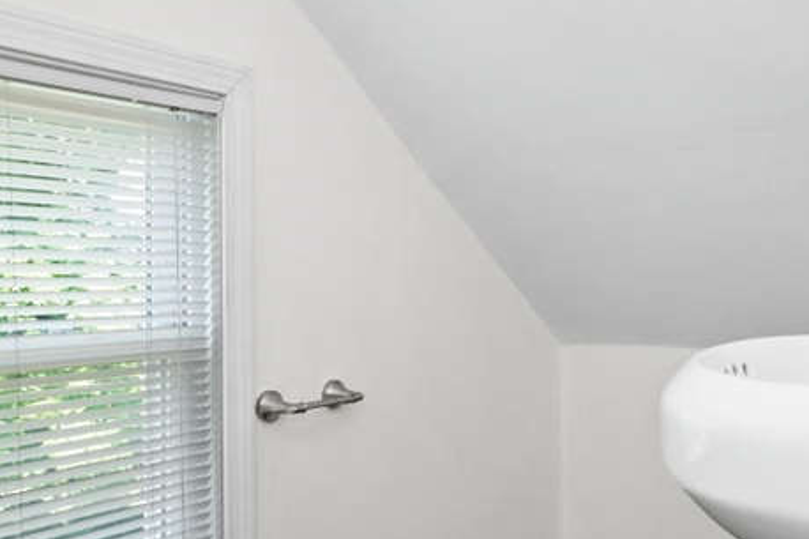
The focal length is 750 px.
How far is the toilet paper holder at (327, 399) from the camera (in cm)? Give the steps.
Endpoints: (255, 414), (362, 392)
Real size: about 21.0 cm
Apparent size = sqrt((362 - 255)^2 + (414 - 392)^2) = 109 px
Distance = focal length * real size / apparent size = 750 * 21.0 / 109 = 144.5 cm
